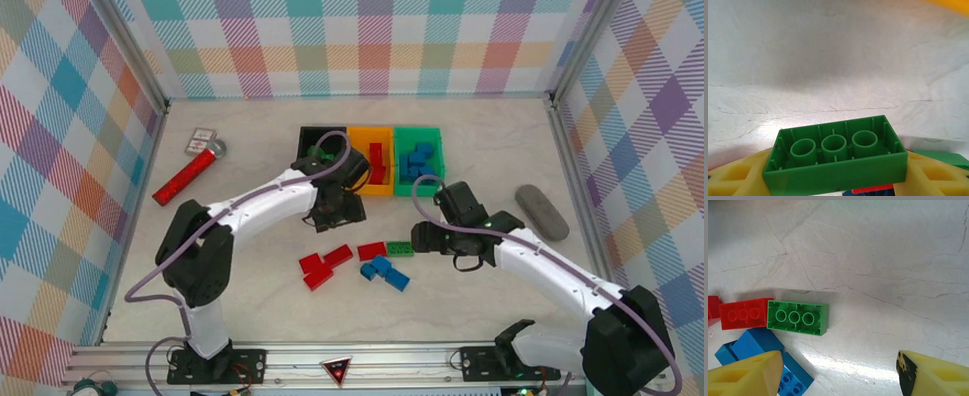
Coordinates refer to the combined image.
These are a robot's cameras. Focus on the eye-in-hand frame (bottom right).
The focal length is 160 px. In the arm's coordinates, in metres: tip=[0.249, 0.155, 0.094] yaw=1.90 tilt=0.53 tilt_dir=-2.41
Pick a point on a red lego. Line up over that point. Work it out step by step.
Red lego: at (745, 313)
Spot straight below the gripper: (856, 332)
Gap right in the picture ≈ -0.128 m
Gap up in the picture ≈ 0.021 m
Picture right, in the arm's axes = (cos(yaw), sin(yaw)) = (cos(1.90), sin(1.90)) = (-0.323, 0.946)
Picture up, in the arm's axes = (-sin(yaw), cos(yaw)) = (-0.946, -0.323)
Move = gap right · picture right + gap up · picture up = -0.128 · (-0.323, 0.946) + 0.021 · (-0.946, -0.323) = (0.021, -0.128) m
New position = tip + move = (0.249, 0.155) + (0.021, -0.128) = (0.270, 0.027) m
Distance to move = √(0.021² + (-0.128)²) = 0.130 m
Lined up before moving (within 0.02 m)? 0.130 ≥ 0.02, so no
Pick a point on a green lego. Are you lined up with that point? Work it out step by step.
Green lego: at (797, 317)
Spot straight below the gripper: (856, 332)
Gap right in the picture ≈ -0.061 m
Gap up in the picture ≈ 0.017 m
Picture right, in the arm's axes = (cos(yaw), sin(yaw)) = (cos(1.90), sin(1.90)) = (-0.323, 0.946)
Picture up, in the arm's axes = (-sin(yaw), cos(yaw)) = (-0.946, -0.323)
Move = gap right · picture right + gap up · picture up = -0.061 · (-0.323, 0.946) + 0.017 · (-0.946, -0.323) = (0.004, -0.063) m
New position = tip + move = (0.249, 0.155) + (0.004, -0.063) = (0.253, 0.092) m
Distance to move = √(0.004² + (-0.063)²) = 0.063 m
Lined up (within 0.02 m)? 0.063 ≥ 0.02, so no
